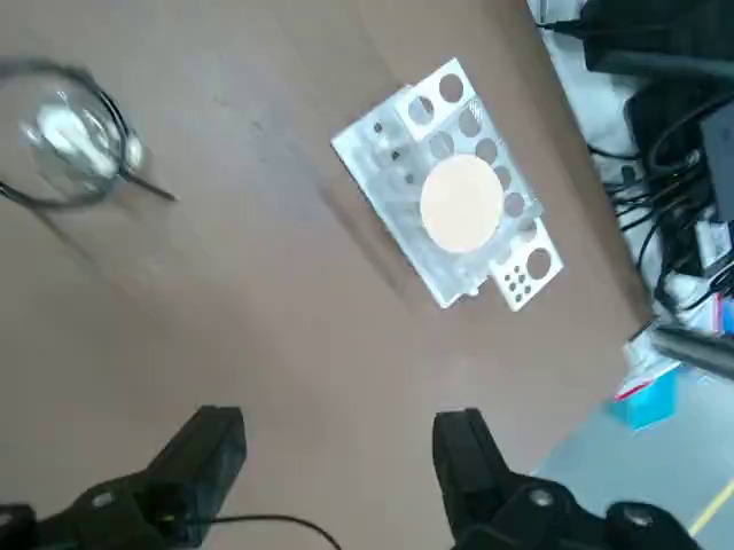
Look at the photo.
**Check whether the spot at (671, 87) lies at a greater depth than the tripod located at (69, 138). (Y/N)**
Y

**Next: the spot at (538, 57) or the spot at (59, 100), which is closer to the camera? Use a full sentence.**
Between the spot at (538, 57) and the spot at (59, 100), the one more in the foreground is the spot at (59, 100).

**If I'm looking through this camera, how far away is the spot at (701, 499)? A rough figure will do. Use a full sentence.**
Looking through the camera, the spot at (701, 499) is about 210 cm away.

**Any idea how far the tripod located at (69, 138) is from the spot at (671, 87)? A rough figure will do. Use a full sentence.**
The tripod located at (69, 138) and the spot at (671, 87) are 60 cm apart.

**Could you estimate how far the spot at (390, 523) is from the camera? A rough figure will do. Use a full sentence.**
In camera coordinates, the spot at (390, 523) has a depth of 53 cm.

**Which one is more in the foreground, the spot at (401, 224) or the spot at (225, 57)? Use a full sentence.**
Measured from the camera, the closer of the spot at (401, 224) and the spot at (225, 57) is the spot at (225, 57).

**Give an estimate of the distance between the spot at (701, 499) and the spot at (390, 523). A rough figure will do. Use a full sentence.**
The straight-line distance between the spot at (701, 499) and the spot at (390, 523) is 233 cm.

